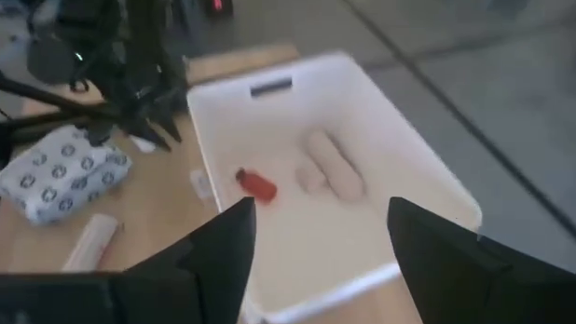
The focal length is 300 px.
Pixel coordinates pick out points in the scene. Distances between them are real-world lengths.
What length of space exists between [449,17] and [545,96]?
1.054 metres

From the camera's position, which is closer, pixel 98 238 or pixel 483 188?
pixel 98 238

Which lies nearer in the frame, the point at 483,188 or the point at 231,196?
the point at 231,196

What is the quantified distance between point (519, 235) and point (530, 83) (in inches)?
49.33

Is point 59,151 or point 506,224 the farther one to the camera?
point 506,224

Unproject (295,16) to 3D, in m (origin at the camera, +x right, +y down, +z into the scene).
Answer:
(0.069, -1.248, 2.557)

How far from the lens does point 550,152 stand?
1.726m

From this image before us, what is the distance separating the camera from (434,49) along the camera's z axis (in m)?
2.297

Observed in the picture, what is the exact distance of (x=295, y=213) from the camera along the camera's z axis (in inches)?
23.16

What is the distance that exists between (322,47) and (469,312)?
2.410 metres

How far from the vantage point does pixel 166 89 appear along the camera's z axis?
0.527 metres

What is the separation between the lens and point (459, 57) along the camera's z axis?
2.245 metres

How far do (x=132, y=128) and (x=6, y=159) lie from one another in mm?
424

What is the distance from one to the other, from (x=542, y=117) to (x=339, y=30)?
5.090 ft

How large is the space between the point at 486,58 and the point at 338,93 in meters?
2.268

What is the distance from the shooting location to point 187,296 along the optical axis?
0.177 feet

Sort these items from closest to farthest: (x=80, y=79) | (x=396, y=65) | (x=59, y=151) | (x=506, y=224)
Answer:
(x=80, y=79)
(x=59, y=151)
(x=506, y=224)
(x=396, y=65)

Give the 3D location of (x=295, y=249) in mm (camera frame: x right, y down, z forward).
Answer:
(15, 158, 548)

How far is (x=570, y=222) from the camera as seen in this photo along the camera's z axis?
147.5cm

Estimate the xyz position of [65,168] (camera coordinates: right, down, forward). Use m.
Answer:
(-0.418, 0.011, 0.564)

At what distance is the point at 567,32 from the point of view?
2.423 meters

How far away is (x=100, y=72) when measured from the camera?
0.454m

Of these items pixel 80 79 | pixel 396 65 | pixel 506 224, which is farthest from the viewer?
pixel 396 65
